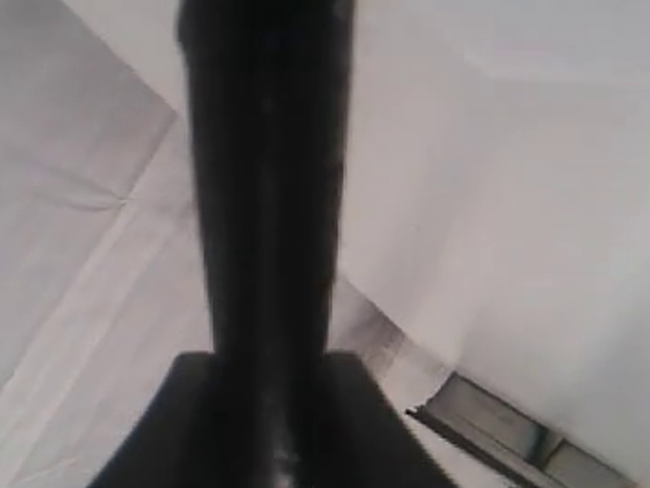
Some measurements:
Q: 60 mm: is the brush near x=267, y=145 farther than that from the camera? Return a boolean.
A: True
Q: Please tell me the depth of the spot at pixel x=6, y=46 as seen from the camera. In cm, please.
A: 47.1 cm.
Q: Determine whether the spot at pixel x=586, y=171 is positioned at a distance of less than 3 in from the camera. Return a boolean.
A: False
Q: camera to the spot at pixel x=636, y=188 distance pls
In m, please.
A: 0.203 m.
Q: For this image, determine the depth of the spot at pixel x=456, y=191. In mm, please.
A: 293 mm.
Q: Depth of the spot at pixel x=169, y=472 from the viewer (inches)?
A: 3.4 in.
